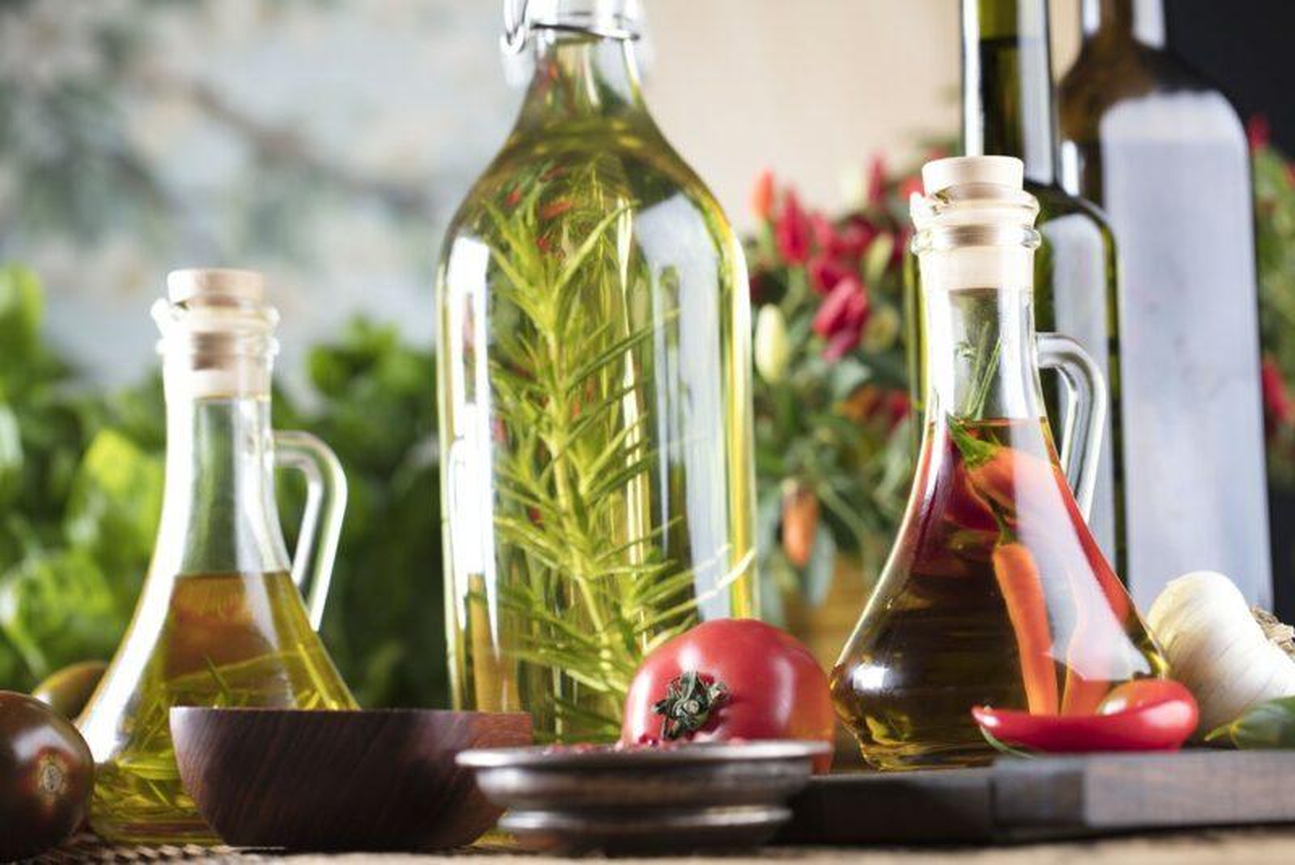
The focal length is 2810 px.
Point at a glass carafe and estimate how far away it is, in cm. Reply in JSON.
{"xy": [988, 507], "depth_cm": 83.7}
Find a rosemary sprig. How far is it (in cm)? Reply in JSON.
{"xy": [580, 451], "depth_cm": 93.3}
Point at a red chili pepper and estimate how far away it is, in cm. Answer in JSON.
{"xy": [1104, 728], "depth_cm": 76.8}
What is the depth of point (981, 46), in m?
0.981
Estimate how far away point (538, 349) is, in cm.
93.8
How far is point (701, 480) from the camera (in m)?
0.945
